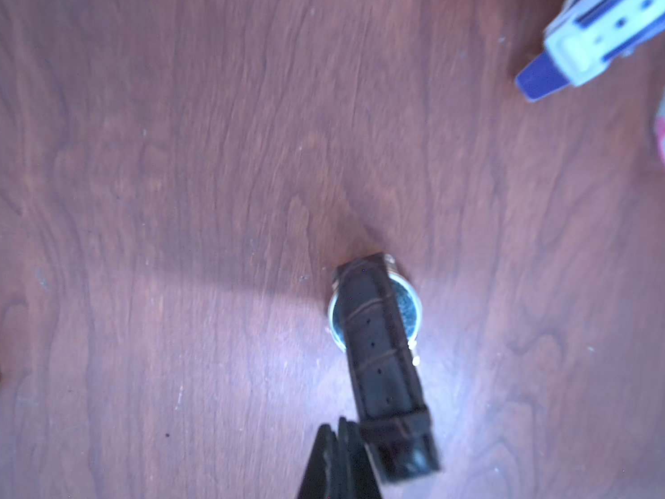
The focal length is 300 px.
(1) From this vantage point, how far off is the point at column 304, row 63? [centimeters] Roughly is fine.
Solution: 13 cm.
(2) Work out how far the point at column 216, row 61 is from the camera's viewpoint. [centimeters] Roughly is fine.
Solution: 13 cm.
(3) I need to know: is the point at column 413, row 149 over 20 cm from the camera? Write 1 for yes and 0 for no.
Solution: 0
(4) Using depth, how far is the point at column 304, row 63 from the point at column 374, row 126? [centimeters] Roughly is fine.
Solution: 4 cm.
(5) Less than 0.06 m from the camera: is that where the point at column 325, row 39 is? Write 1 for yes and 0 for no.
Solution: 0
